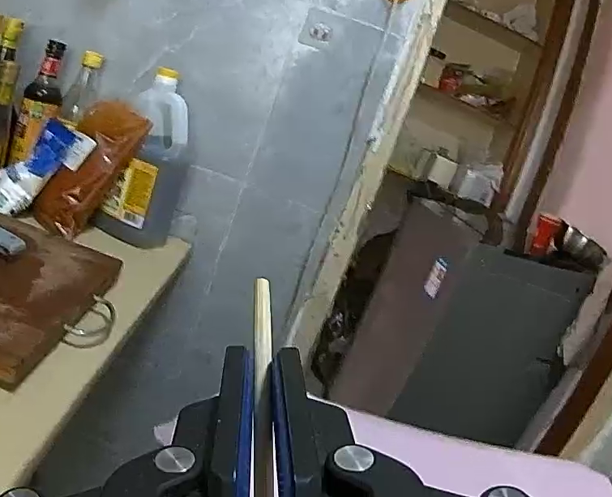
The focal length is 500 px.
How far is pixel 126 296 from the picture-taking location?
546 millimetres

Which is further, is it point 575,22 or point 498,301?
point 575,22

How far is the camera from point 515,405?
132.8cm

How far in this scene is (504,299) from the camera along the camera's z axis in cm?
121.7

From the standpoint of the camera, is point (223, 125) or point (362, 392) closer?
point (223, 125)

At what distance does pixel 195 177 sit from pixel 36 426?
51.0 cm

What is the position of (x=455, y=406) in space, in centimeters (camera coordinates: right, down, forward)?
(42.1, 43.9, 130.7)

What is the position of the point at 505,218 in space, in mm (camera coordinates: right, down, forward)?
(839, -120, 1981)

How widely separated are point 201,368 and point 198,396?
6.0 cm

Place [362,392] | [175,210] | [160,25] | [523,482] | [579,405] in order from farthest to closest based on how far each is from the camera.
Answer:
[362,392]
[579,405]
[175,210]
[160,25]
[523,482]

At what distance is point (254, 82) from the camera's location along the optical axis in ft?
2.360

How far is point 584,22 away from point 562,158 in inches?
24.28

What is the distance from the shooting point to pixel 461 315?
1.217 meters

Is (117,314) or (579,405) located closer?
(117,314)

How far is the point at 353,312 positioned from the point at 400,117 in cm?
113.8

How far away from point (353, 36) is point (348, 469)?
726 mm

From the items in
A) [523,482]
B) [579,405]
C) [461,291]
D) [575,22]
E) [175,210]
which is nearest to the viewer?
[523,482]

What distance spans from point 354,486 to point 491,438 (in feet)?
4.917

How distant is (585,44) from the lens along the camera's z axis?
1.696 metres

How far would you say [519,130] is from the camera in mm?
1950

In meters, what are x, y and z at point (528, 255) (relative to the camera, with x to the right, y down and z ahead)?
(0.601, 0.022, 1.257)

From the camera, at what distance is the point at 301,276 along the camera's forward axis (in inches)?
31.99

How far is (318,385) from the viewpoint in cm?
191.5
